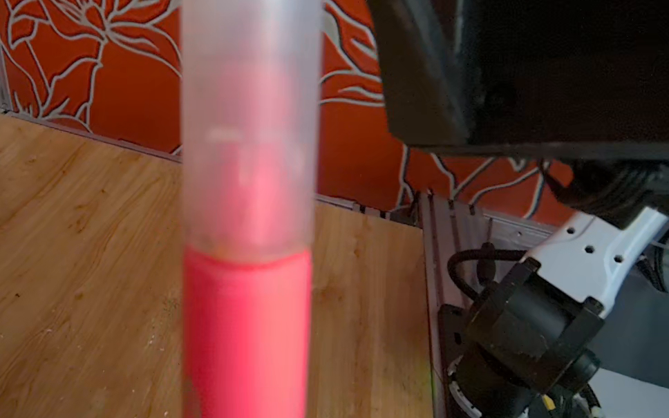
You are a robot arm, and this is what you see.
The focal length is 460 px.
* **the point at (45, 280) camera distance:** 0.45 m
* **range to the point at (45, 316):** 0.42 m
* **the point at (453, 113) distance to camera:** 0.12 m
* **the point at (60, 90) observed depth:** 0.70 m
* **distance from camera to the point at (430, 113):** 0.12 m
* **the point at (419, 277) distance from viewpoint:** 0.61 m
